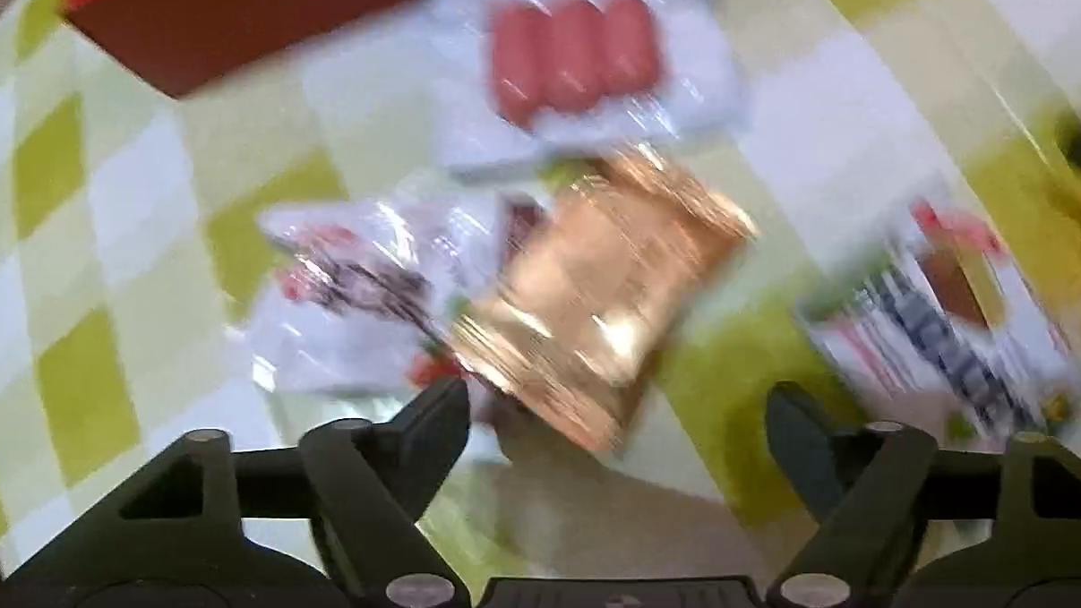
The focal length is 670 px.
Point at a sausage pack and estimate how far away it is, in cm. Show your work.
Location: (586, 52)
Endpoints: (435, 89), (718, 25)
Size in the image = sqrt((718 - 435)^2 + (89 - 25)^2) = 290 px
True size ≈ 8.8 cm
Distance from the camera = focal length * true size / size in the image = 670 * 8.8 / 290 = 20.3 cm
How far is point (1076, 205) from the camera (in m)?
0.175
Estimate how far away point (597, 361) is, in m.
0.164
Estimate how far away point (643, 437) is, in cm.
16.9
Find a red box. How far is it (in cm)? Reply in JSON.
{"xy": [187, 4], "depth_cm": 17.4}
